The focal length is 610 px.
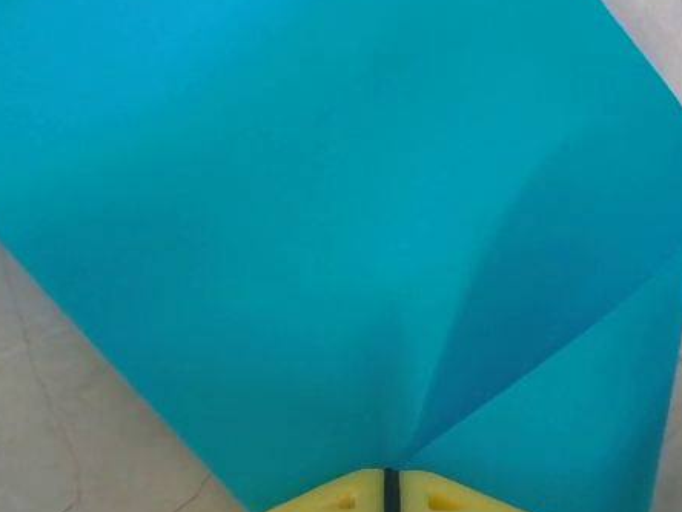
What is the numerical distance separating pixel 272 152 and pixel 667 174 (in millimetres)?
78

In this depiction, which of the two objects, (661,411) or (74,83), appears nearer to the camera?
(74,83)

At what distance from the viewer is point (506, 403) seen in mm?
100

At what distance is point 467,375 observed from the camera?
0.315ft

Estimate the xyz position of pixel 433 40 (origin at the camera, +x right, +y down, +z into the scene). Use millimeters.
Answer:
(14, -32, 90)

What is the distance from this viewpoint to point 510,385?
0.328ft

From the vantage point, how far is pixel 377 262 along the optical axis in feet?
0.29

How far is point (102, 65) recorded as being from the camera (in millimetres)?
73

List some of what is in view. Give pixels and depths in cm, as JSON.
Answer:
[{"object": "paper", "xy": [292, 168], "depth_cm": 8.3}, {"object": "table", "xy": [31, 414], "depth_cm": 7.5}]

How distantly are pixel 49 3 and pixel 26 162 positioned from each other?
0.02 m

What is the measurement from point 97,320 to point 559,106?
7.8cm

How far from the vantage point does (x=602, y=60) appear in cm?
10.4

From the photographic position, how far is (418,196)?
0.298 feet

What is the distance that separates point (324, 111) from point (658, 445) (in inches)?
3.76

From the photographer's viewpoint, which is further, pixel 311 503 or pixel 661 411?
pixel 661 411

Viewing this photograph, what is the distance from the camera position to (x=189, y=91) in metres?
0.08

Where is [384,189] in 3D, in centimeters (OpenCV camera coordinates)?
(0.7, -1.0, 8.9)
